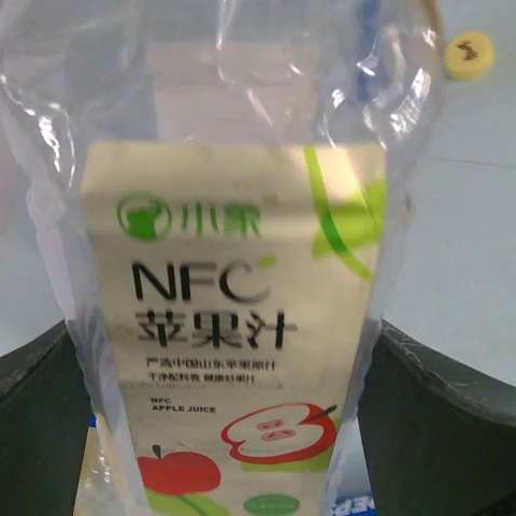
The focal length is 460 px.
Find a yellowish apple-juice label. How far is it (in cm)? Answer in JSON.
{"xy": [234, 228], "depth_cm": 7.6}
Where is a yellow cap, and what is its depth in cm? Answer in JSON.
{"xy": [469, 51], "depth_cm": 30.7}
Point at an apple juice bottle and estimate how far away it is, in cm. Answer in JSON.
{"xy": [215, 120], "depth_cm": 7.0}
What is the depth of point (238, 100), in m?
0.07
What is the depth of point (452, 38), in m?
0.33
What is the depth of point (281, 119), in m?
0.07
